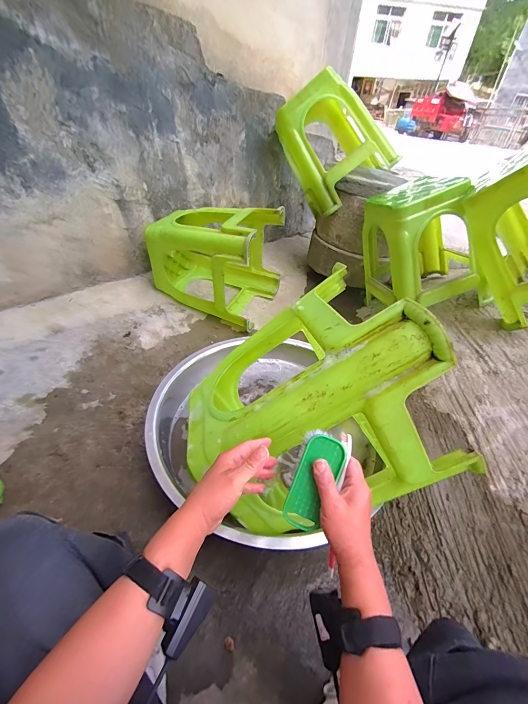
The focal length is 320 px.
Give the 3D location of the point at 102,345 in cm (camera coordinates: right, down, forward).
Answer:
(-58.2, -2.5, 115.3)

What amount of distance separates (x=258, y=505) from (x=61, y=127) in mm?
1246

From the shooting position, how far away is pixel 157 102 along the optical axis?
1179 millimetres

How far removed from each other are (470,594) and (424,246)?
1.35 meters

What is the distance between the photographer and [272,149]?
1663 mm

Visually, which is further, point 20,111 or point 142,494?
point 20,111

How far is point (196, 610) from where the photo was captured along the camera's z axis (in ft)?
1.13

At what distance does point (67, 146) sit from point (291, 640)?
1473 millimetres

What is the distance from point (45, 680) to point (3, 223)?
1213 mm

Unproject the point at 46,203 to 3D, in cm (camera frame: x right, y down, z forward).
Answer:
(-73.3, -50.0, 107.7)

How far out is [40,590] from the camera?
12.55 inches

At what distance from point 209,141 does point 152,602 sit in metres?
1.60

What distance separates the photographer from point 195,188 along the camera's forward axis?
1.44 m

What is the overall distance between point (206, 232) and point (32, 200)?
0.56 metres

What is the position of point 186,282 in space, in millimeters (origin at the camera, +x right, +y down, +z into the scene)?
(-367, -331, 1514)

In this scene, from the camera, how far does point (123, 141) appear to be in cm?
116.0

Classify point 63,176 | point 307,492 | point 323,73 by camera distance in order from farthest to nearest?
point 323,73 > point 63,176 > point 307,492

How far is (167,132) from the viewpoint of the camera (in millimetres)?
1256

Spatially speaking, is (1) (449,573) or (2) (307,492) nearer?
(2) (307,492)

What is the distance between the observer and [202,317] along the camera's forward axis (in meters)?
1.39

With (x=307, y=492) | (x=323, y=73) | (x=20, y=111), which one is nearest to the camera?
(x=307, y=492)

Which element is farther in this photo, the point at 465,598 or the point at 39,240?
the point at 39,240

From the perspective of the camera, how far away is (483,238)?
105.1 centimetres
